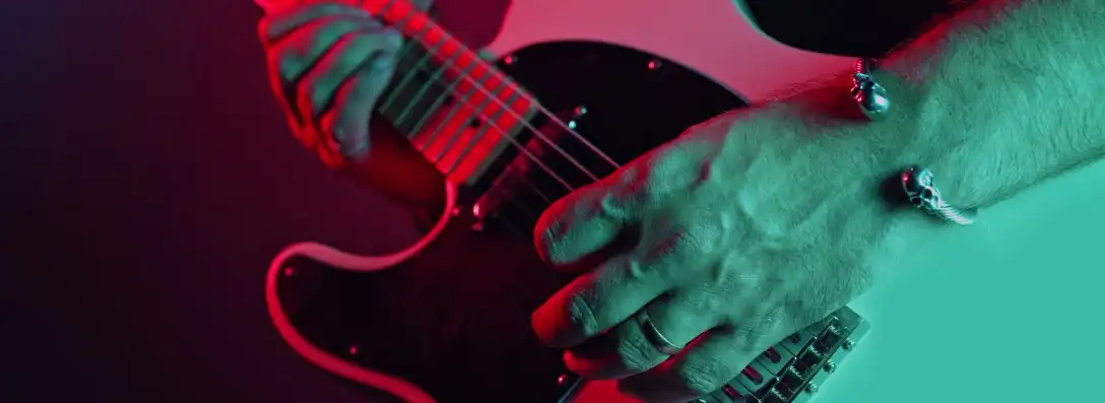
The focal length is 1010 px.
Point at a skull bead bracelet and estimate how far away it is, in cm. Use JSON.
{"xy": [915, 174], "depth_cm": 35.7}
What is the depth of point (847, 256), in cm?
36.7
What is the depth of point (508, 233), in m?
0.43
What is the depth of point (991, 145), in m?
0.36
